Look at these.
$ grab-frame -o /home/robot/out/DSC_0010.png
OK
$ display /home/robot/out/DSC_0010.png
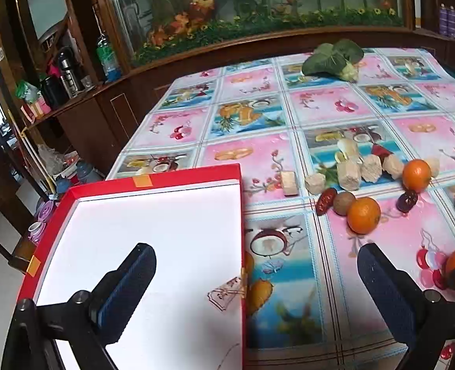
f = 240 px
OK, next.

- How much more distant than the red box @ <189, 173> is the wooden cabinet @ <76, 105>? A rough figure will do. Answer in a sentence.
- Seen from the camera, the wooden cabinet @ <76, 105> lies further off than the red box @ <189, 173> by about 0.99 meters.
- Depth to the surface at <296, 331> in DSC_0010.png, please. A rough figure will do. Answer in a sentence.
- The surface at <296, 331> in DSC_0010.png appears at a camera distance of 0.15 meters.
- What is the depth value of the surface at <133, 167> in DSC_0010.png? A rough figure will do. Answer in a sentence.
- The surface at <133, 167> in DSC_0010.png has a depth from the camera of 0.36 meters.
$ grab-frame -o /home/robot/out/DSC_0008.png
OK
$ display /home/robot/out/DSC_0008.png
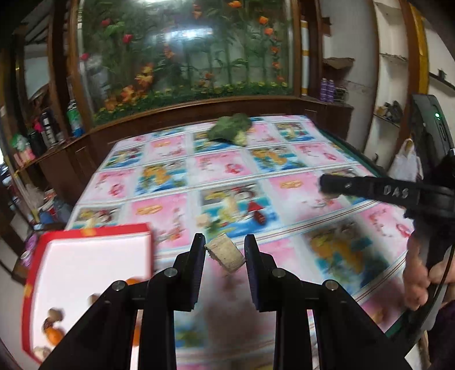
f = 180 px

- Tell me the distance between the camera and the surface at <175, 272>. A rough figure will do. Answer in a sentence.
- The surface at <175, 272> is at a depth of 0.08 meters.
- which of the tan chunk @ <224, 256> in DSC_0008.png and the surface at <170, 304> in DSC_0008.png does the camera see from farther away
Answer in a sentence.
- Of the tan chunk @ <224, 256> in DSC_0008.png and the surface at <170, 304> in DSC_0008.png, the one sitting further away is the tan chunk @ <224, 256> in DSC_0008.png.
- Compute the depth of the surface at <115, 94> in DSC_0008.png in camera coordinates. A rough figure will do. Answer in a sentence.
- The depth of the surface at <115, 94> in DSC_0008.png is 1.04 meters.
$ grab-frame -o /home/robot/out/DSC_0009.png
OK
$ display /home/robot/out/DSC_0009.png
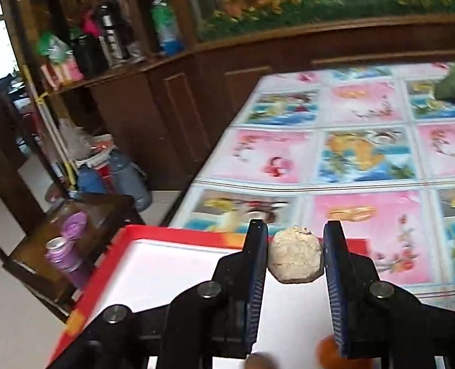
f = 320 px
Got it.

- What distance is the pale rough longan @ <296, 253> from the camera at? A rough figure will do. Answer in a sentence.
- Seen from the camera, the pale rough longan @ <296, 253> lies at a depth of 0.11 meters.
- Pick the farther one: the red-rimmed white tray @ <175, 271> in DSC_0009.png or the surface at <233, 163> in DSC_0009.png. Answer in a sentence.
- Seen from the camera, of the red-rimmed white tray @ <175, 271> in DSC_0009.png and the surface at <233, 163> in DSC_0009.png the further one is the surface at <233, 163> in DSC_0009.png.
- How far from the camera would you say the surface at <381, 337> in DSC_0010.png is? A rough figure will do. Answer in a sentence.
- The picture puts the surface at <381, 337> in DSC_0010.png at a depth of 0.12 meters.
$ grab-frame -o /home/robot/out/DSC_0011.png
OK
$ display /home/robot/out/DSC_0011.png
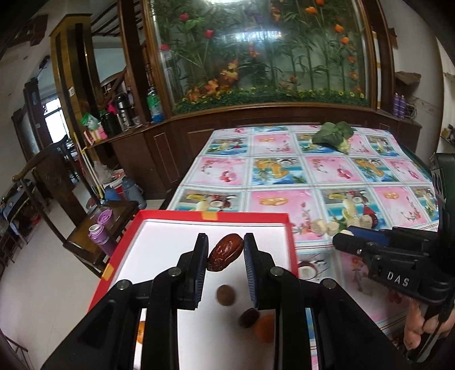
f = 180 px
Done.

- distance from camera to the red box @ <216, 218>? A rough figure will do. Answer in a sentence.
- From the viewpoint of this photo, the red box @ <216, 218> is 0.28 meters away.
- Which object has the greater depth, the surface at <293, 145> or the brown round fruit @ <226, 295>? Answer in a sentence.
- Comparing the surface at <293, 145> with the brown round fruit @ <226, 295>, the object at greater depth is the surface at <293, 145>.
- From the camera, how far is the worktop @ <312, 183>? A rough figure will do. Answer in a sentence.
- The distance from the camera to the worktop @ <312, 183> is 0.35 meters.
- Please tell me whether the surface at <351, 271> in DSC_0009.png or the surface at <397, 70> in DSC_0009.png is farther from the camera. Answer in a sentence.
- From the camera's viewpoint, the farther of the surface at <351, 271> in DSC_0009.png and the surface at <397, 70> in DSC_0009.png is the surface at <397, 70> in DSC_0009.png.
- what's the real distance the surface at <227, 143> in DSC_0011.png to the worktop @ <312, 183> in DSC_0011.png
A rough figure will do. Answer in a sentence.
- The Euclidean distance from the surface at <227, 143> in DSC_0011.png to the worktop @ <312, 183> in DSC_0011.png measures 0.32 meters.
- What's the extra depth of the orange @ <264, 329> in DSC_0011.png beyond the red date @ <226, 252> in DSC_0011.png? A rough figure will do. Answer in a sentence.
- The additional distance from the camera to the orange @ <264, 329> in DSC_0011.png, beyond the red date @ <226, 252> in DSC_0011.png, is 0.02 meters.
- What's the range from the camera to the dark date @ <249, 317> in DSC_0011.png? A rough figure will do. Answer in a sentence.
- The camera sees the dark date @ <249, 317> in DSC_0011.png at a depth of 0.15 meters.
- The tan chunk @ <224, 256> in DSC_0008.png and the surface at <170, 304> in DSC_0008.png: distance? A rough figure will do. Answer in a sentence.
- Between the tan chunk @ <224, 256> in DSC_0008.png and the surface at <170, 304> in DSC_0008.png, the distance is 0.05 meters.
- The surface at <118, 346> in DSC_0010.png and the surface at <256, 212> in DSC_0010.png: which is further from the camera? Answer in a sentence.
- Of the surface at <118, 346> in DSC_0010.png and the surface at <256, 212> in DSC_0010.png, the one with the larger depth is the surface at <256, 212> in DSC_0010.png.
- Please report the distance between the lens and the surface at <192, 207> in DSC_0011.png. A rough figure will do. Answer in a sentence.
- The estimated depth of the surface at <192, 207> in DSC_0011.png from the camera is 0.34 meters.
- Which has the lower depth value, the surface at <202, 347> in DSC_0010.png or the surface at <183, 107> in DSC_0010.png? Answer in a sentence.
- Of the surface at <202, 347> in DSC_0010.png and the surface at <183, 107> in DSC_0010.png, nearest the camera position is the surface at <202, 347> in DSC_0010.png.
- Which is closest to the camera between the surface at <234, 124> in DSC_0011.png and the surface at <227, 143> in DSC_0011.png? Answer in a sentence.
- Between the surface at <234, 124> in DSC_0011.png and the surface at <227, 143> in DSC_0011.png, the lens is nearest to the surface at <227, 143> in DSC_0011.png.
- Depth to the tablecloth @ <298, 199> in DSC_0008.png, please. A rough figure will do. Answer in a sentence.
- As far as I can tell, the tablecloth @ <298, 199> in DSC_0008.png is 0.32 meters from the camera.
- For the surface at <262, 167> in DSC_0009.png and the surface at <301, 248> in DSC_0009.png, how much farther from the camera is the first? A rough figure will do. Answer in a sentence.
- The distance from the camera to the surface at <262, 167> in DSC_0009.png exceeds that to the surface at <301, 248> in DSC_0009.png by 0.32 meters.
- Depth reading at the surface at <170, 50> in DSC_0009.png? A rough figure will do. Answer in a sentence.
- The surface at <170, 50> in DSC_0009.png appears at a camera distance of 1.41 meters.
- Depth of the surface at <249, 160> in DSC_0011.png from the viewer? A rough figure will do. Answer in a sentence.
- The depth of the surface at <249, 160> in DSC_0011.png is 0.46 meters.
